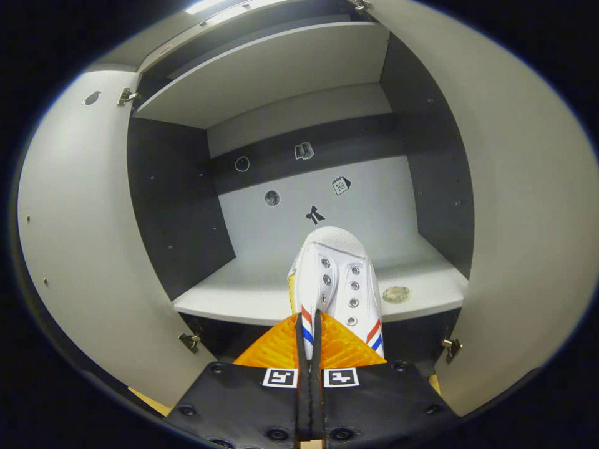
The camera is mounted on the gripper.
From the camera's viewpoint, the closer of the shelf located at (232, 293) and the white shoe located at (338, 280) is the white shoe.
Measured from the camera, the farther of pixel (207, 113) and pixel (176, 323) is pixel (207, 113).
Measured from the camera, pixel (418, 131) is 250 mm away.
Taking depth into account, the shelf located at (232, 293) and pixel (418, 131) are 446 mm apart.
